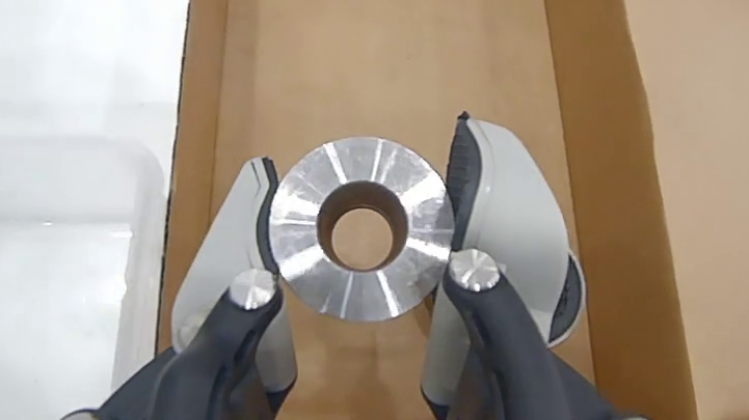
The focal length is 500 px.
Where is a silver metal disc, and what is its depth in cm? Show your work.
Pixel: (363, 171)
Edge pixels: (361, 137), (361, 320)
Apparent size = 320 - 137 = 183 px
Real size: about 4.1 cm
Depth = focal length * real size / apparent size = 500 * 4.1 / 183 = 11.2 cm
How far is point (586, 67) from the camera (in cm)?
28.1
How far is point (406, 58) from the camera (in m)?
0.30
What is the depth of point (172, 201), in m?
0.20
